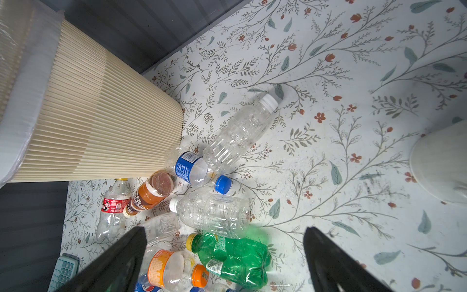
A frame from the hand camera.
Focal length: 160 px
To tow the orange-labelled bottle at [156, 189] further from the centre of the photo, which side of it should the rope be tied to, right or left?
=> Left.
If a level laser beam moves downward across the image from its top, which of the orange-labelled bottle at [156, 189] or the green bottle at [237, 260] does it cross first?
=> The orange-labelled bottle.
If this photo were rotated 360 degrees, which side would the orange-labelled bottle at [156, 189] be on, right or left?
=> Left.
